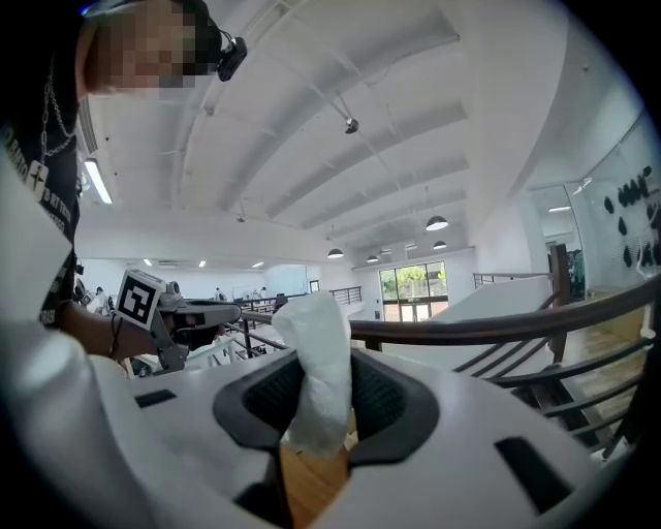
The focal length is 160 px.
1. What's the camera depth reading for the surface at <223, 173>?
It's roughly 8.0 feet from the lens.
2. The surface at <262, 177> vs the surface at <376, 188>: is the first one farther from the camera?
no
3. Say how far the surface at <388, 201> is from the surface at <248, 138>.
Looks like 12.6 feet.
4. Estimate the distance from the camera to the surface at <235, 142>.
6.1 feet, roughly.
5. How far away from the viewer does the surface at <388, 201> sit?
14.0 feet, roughly.
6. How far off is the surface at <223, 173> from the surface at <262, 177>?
Somewhere around 2.6 feet.
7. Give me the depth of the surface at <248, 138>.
It's 6.2 feet away.
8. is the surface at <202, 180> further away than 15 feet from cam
no
